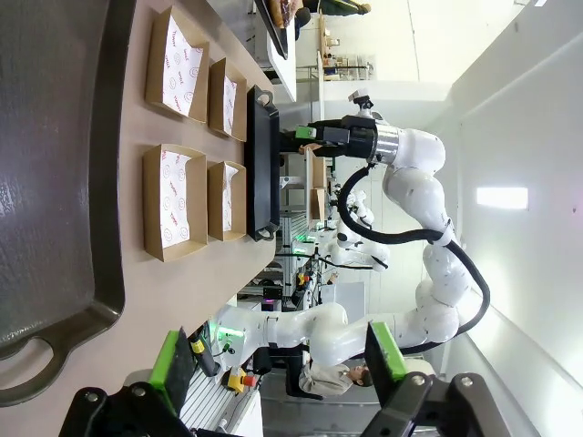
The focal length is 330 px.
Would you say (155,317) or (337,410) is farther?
(337,410)

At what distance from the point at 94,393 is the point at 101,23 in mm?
357

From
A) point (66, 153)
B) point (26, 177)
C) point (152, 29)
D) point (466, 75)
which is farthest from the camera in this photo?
point (466, 75)

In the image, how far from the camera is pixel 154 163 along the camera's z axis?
1.258 feet

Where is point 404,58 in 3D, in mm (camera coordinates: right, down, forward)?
(1662, -2334, 4027)

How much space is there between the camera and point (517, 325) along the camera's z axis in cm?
234.1

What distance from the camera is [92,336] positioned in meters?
0.26

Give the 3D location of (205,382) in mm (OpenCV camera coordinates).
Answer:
(-237, 468, 888)

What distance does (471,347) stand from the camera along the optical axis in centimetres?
323.6

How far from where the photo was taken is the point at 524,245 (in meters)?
2.38

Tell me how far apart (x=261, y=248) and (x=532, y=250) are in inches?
98.35

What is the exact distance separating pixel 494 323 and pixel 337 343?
281.4cm

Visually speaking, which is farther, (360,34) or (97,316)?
(360,34)

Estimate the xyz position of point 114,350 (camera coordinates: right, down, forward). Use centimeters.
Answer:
(-19.3, 14.2, 32.1)

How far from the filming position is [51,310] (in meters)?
0.23

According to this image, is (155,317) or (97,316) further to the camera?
(155,317)

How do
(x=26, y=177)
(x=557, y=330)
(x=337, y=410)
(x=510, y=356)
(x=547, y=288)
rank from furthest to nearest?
(x=337, y=410)
(x=510, y=356)
(x=547, y=288)
(x=557, y=330)
(x=26, y=177)

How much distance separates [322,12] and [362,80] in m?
1.27

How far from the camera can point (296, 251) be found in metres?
2.70

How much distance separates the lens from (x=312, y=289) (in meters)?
2.89

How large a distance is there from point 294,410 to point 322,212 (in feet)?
8.94

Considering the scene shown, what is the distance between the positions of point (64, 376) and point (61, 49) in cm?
30.7

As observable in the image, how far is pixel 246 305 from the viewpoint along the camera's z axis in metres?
2.32
